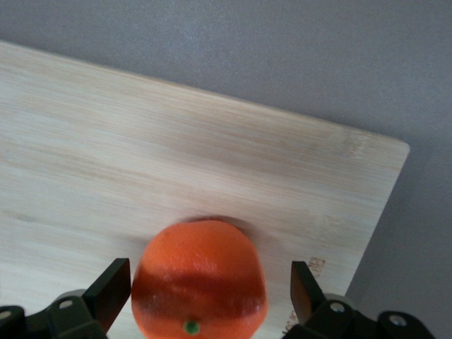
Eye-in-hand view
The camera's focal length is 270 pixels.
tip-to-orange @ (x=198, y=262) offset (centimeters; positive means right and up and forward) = (-0.4, +2.1, -2.9)
